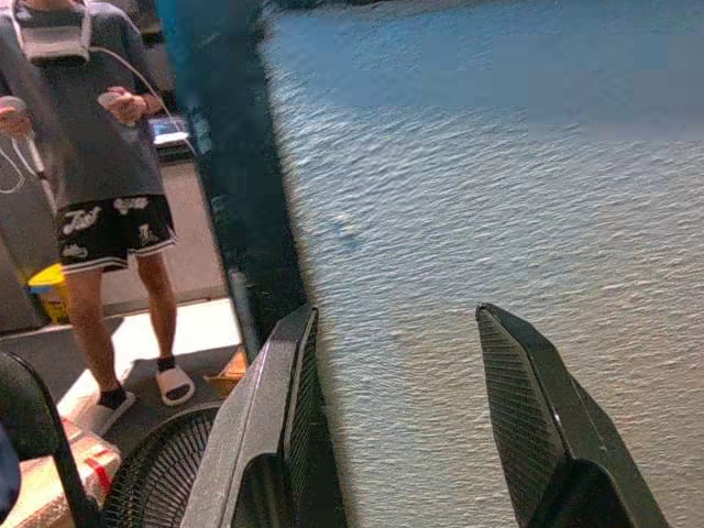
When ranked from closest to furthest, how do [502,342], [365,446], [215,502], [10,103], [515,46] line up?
[215,502] < [502,342] < [515,46] < [365,446] < [10,103]

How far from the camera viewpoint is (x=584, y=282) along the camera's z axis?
165 millimetres

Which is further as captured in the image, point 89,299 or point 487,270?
point 89,299

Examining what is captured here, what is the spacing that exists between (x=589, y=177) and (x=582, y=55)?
0.129 feet

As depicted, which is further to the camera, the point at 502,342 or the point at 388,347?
the point at 388,347

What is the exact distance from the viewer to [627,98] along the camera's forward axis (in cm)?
14.5

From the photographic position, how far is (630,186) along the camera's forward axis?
15.4 centimetres

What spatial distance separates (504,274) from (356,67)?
88 millimetres

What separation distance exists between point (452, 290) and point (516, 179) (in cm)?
4.5

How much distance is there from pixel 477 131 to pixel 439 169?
17 millimetres

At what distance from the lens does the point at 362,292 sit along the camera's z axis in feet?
0.537

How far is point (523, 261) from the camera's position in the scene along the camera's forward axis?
16.2cm

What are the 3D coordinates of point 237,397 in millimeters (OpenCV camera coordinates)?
(-21, 24, 78)

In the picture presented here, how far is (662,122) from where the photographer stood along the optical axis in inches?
5.83

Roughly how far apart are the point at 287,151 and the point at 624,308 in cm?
13.8

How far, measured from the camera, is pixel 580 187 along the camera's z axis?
15.3cm

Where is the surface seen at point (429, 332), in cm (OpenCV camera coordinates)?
(2.9, 2.8, 16.9)

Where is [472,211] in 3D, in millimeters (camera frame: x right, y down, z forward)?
(41, -16, 155)

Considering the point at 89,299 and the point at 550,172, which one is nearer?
the point at 550,172

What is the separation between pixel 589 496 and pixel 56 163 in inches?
47.65

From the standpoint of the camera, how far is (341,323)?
0.555 feet

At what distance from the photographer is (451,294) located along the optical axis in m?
0.164

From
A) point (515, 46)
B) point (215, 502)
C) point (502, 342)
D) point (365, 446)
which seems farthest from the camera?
point (365, 446)
